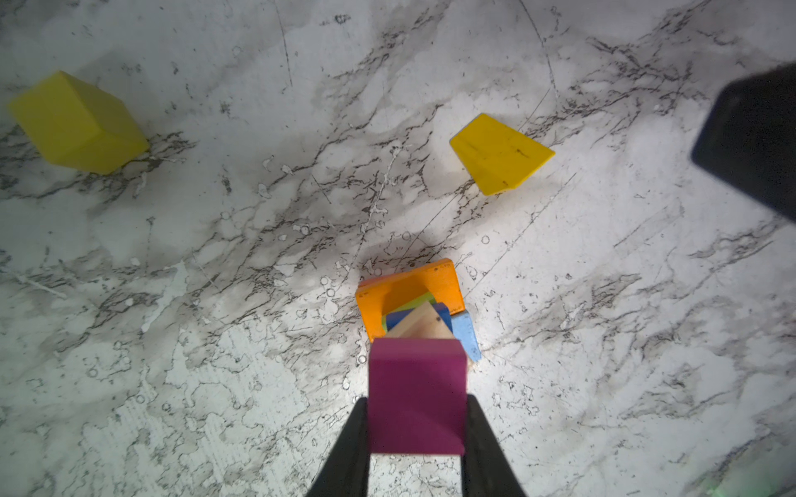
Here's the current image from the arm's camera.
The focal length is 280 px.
> What's the camera's distance to the magenta cube near x=418, y=368?
[A] 1.1 in [B] 1.6 in [C] 3.3 in [D] 2.3 in
C
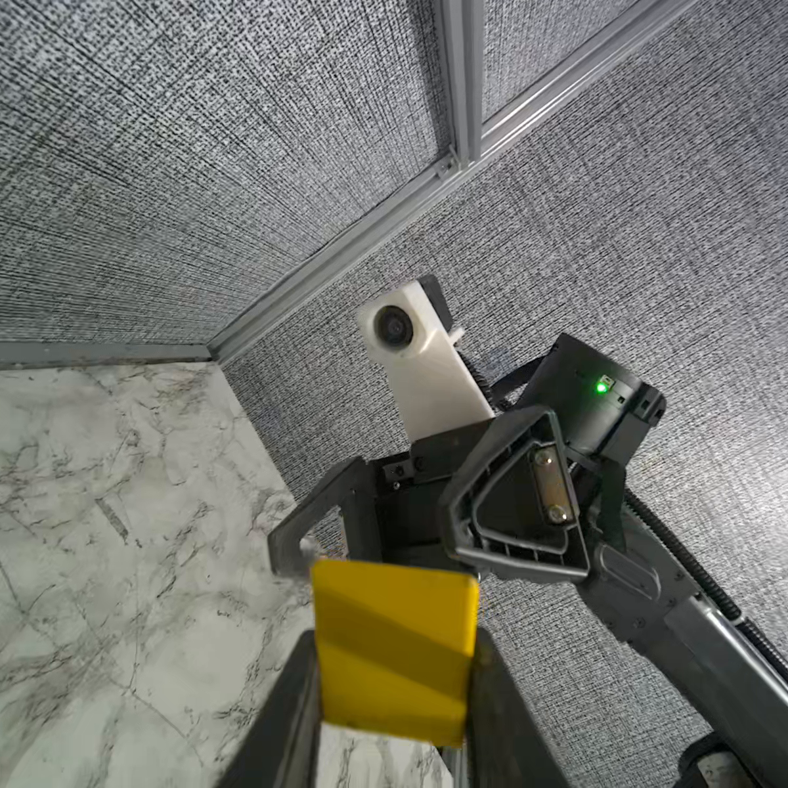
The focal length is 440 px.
> What's the camera's distance to the yellow wedge-shaped wood block near x=395, y=616?
[A] 3.0 in [B] 1.8 in
A
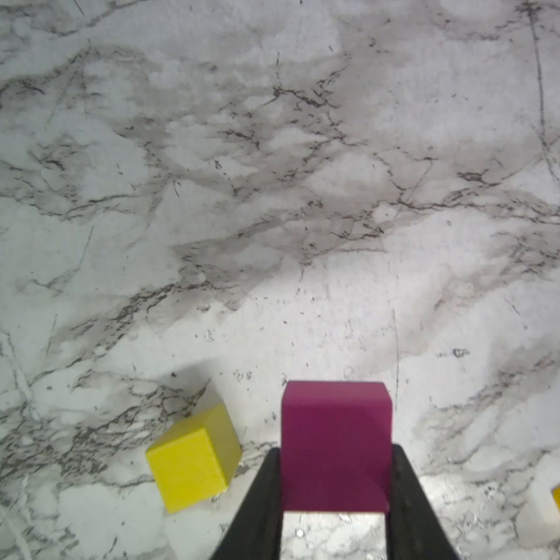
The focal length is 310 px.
> What's the camera's distance to the magenta cube near x=334, y=415?
[A] 3.3 in [B] 7.1 in
A
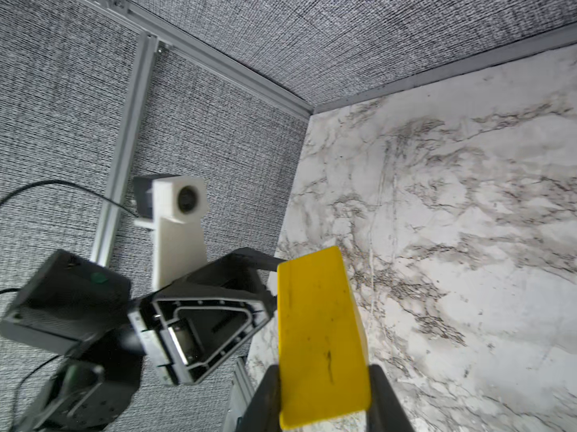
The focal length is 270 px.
> What's the camera's distance to the yellow wedge-shaped wood block near x=322, y=337?
[A] 2.1 in [B] 3.6 in [C] 1.2 in [D] 6.2 in
B
